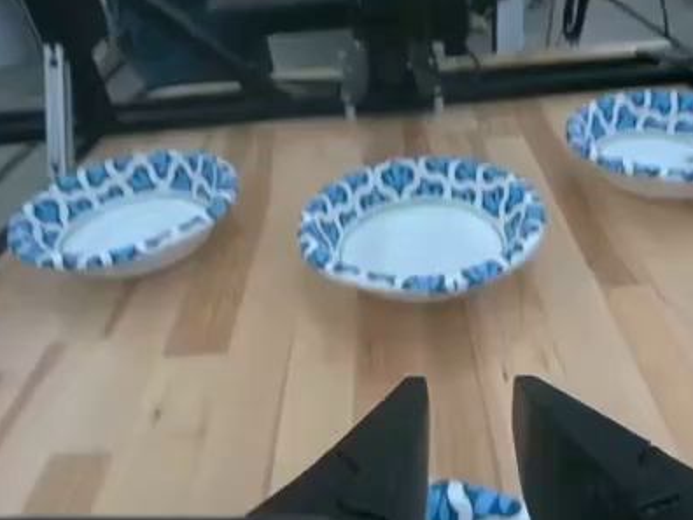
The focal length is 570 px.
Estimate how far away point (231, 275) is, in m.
0.451
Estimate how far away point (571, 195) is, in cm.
51.1
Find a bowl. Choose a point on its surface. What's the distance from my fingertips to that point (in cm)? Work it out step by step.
Where the fingertips would meet: at (469, 395), depth ~ 10.9 cm
Bowl: at (126, 214), depth ~ 52.1 cm
Ahead = object depth - fingertip depth = 52.1 - 10.9 = 41.2 cm
Right of the fingertips ~ -27.6 cm
Down from the fingertips ~ -9.6 cm
Distance = sqrt(ahead**2 + right**2 + down**2) = sqrt(41.2**2 + (-27.6)**2 + (-9.6)**2) = 50.5 cm
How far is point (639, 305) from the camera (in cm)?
39.1
